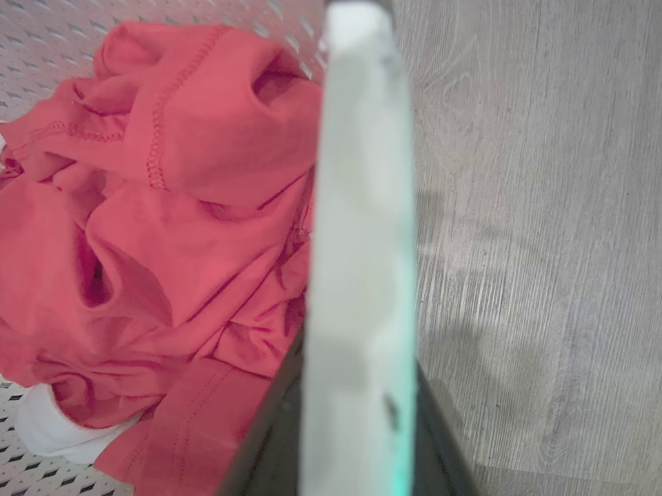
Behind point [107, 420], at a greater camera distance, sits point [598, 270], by 0.159 metres.
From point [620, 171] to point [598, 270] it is 0.105 metres.
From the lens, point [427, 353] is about 0.349 metres away.
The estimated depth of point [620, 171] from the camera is 0.331 metres.
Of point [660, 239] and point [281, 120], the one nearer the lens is point [281, 120].
